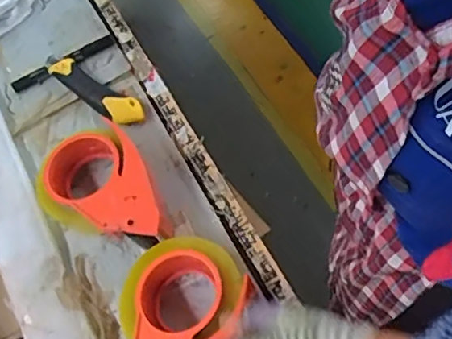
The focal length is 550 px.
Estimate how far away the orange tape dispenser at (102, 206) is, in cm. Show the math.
Edges: (36, 194), (156, 194)
True span parallel to the image plane ≈ 12.6 cm
Apparent span = 156 − 36 = 120 px
Distance from the camera = focal length × true span ÷ apparent span = 550 × 12.6 ÷ 120 = 57.8 cm
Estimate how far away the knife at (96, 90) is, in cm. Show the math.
Edges: (48, 60), (144, 120)
True span parallel to the image plane ≈ 13.7 cm
Apparent span = √((144 − 48)² + (120 − 60)²) = 113 px
Distance from the camera = focal length × true span ÷ apparent span = 550 × 13.7 ÷ 113 = 66.7 cm
